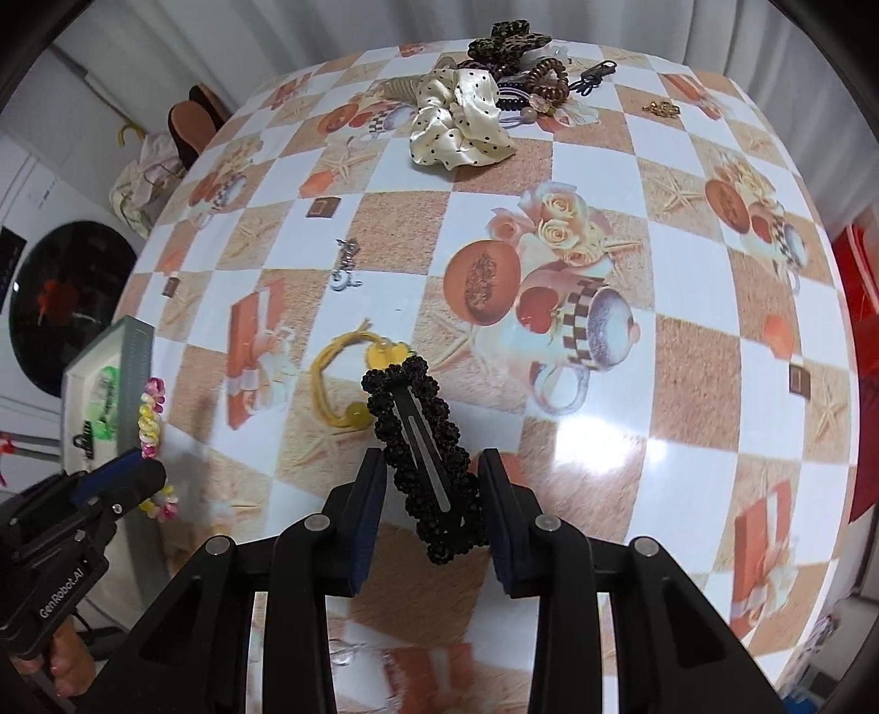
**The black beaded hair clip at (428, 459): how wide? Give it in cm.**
Best guess: 2.5 centimetres.

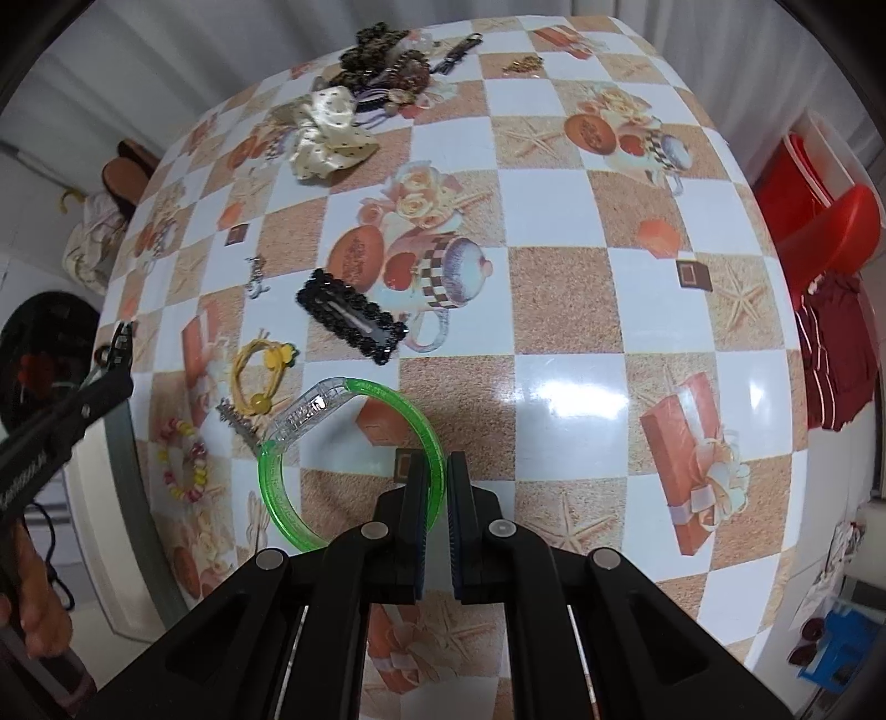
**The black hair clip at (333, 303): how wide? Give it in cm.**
Best guess: 2.9 centimetres.

